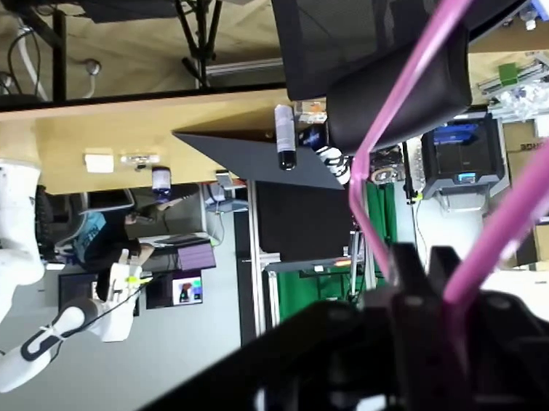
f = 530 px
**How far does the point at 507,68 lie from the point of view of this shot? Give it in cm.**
305.3 centimetres

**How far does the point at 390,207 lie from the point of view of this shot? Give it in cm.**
352.9 centimetres

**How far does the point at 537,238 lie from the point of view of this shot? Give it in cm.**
328.0 centimetres

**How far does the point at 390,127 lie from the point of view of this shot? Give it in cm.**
81.7 centimetres

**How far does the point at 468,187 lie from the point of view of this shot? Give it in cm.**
374.4 centimetres

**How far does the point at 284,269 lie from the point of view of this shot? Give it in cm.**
281.5 centimetres

